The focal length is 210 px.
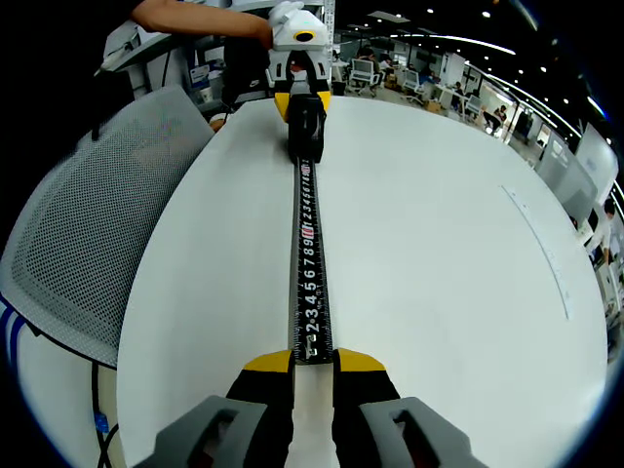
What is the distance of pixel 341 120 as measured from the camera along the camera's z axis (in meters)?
0.361

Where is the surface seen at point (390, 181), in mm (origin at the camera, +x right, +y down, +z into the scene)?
(95, -84, 237)

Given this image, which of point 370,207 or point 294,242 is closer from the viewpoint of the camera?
point 294,242

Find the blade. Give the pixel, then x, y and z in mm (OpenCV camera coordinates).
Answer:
(310, 263), at (-3, 11, 154)

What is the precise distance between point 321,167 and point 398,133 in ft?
0.736

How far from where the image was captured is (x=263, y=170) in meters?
0.245

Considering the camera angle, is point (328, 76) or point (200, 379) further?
point (328, 76)

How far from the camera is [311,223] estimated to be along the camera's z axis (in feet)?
0.591

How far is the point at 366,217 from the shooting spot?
19.8cm

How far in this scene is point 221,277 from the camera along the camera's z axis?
15.7cm

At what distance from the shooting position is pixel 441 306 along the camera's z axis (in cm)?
14.5

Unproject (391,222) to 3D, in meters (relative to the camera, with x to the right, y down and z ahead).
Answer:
(0.077, -0.026, 0.196)

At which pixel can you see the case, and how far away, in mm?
(304, 127), 218 mm

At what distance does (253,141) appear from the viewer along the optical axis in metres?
0.299

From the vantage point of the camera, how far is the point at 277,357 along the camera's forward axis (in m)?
0.093

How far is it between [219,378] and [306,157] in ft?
0.813

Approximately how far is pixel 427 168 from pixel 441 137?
208mm

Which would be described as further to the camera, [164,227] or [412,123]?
[412,123]

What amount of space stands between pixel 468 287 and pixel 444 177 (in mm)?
184
